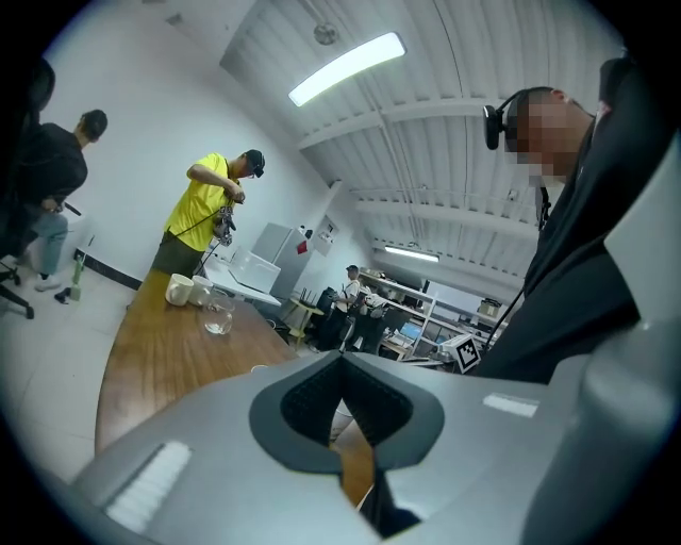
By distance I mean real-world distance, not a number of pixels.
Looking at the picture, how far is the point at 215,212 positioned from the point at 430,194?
8.363 feet

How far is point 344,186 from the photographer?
8.986 feet

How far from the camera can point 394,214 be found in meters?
2.60

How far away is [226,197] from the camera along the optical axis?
1.00 metres

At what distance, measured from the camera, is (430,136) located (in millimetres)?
1253

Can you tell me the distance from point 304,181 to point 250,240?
4.116 ft

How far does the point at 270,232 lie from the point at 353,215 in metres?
1.83

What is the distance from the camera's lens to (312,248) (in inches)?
84.04

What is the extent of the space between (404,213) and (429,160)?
39.13 inches

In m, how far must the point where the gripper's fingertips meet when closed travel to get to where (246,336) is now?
0.58

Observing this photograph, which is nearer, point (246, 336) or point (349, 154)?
point (246, 336)

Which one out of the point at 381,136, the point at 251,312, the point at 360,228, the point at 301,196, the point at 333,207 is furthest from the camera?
the point at 360,228

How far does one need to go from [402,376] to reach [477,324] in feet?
12.20

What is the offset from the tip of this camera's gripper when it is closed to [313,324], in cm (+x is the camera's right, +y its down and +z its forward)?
(-52.3, 104.5, 308.3)

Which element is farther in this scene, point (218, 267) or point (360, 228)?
point (360, 228)

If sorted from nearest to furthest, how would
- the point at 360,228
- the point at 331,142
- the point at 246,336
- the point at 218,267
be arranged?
the point at 246,336
the point at 218,267
the point at 331,142
the point at 360,228

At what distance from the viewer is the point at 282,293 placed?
77.32 inches

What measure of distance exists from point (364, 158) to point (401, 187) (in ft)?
2.37

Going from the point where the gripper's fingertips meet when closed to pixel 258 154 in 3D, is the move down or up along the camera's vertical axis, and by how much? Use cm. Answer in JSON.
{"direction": "up", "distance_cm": 91.8}

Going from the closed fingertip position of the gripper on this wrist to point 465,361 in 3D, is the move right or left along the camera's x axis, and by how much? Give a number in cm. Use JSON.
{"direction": "right", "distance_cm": 26.5}

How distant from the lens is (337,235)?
9.733 feet

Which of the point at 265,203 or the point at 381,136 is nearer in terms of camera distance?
the point at 381,136

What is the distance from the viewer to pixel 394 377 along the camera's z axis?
0.231ft

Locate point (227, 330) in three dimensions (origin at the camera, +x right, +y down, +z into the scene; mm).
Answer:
(-376, 201, 460)

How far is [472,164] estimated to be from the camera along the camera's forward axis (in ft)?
4.08

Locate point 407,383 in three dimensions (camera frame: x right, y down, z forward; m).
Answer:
(0.034, 0.056, 0.066)

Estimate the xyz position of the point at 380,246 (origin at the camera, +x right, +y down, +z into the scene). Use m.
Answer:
(1.095, -0.644, 4.055)
